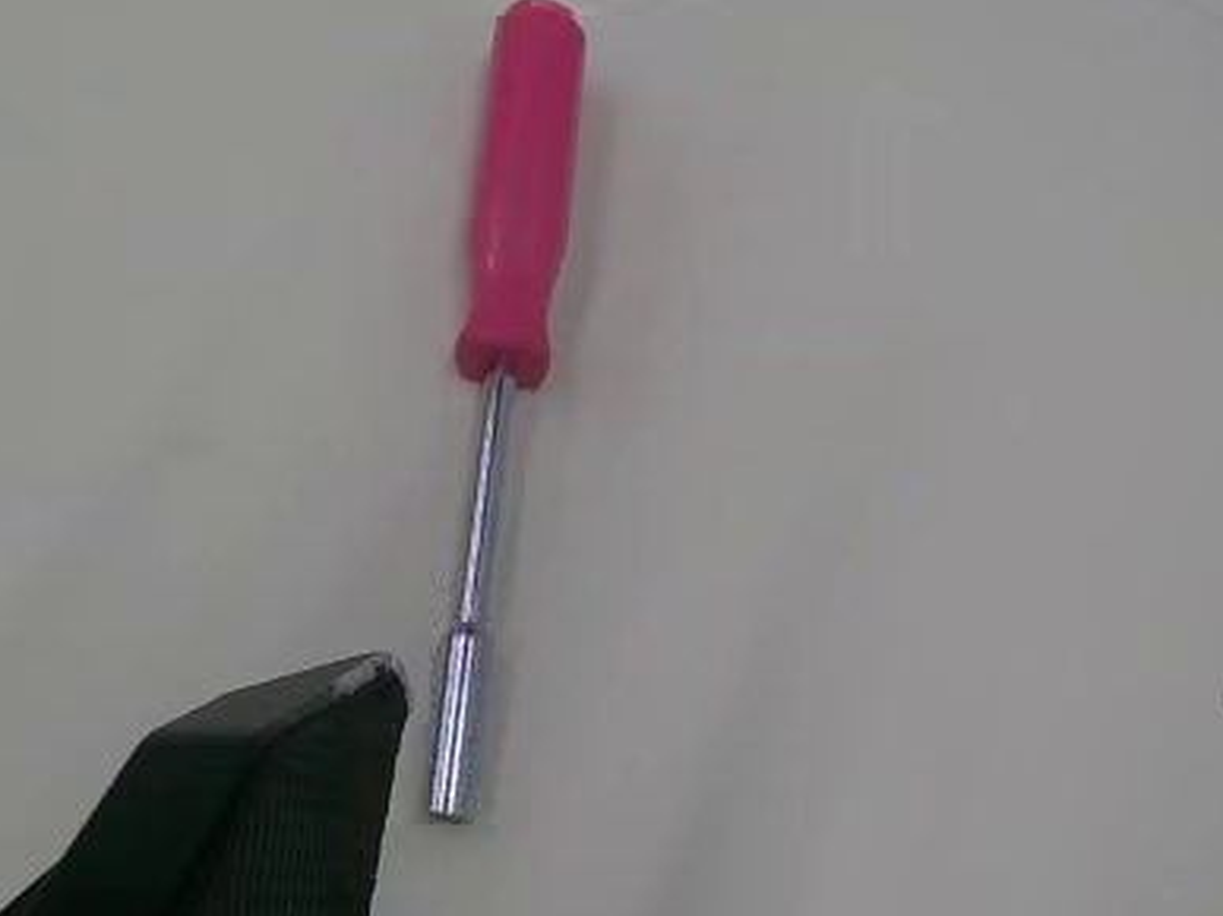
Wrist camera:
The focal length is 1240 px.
The real width of the smooth pink handle at 538,42 is roughly 18 millimeters.
The distance between the lens and the smooth pink handle at 538,42 is 251 millimeters.
The camera is separated from the screwdriver at 519,232 by 240 millimeters.
